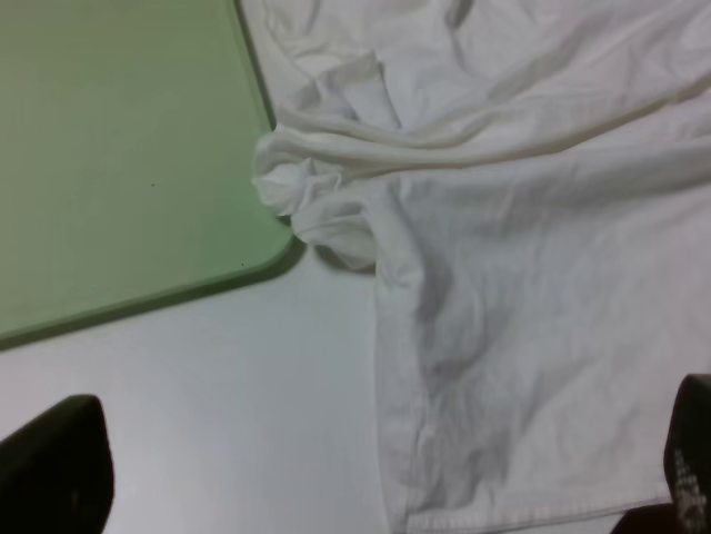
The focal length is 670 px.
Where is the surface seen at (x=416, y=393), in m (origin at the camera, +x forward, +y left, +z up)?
(0.346, -0.032, -0.066)

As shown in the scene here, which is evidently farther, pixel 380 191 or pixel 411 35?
pixel 411 35

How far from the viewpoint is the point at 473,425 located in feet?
1.19

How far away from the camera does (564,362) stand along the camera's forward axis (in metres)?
0.38

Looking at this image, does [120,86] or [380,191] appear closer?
[380,191]

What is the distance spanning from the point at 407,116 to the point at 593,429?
0.776 ft

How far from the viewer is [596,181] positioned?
0.43 m

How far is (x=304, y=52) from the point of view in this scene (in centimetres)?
50.2

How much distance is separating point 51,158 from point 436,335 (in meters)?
0.29

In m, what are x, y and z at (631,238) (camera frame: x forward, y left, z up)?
(0.414, -0.169, 0.015)

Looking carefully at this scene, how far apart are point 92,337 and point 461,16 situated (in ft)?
1.14

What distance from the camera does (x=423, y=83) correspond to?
0.48 metres

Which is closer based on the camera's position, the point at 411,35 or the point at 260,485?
the point at 260,485

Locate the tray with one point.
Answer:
(112, 144)

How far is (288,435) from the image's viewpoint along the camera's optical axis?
365mm

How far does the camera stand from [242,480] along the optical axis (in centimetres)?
35.5

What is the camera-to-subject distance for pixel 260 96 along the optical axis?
0.47 meters

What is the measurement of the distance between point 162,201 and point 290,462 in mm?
189
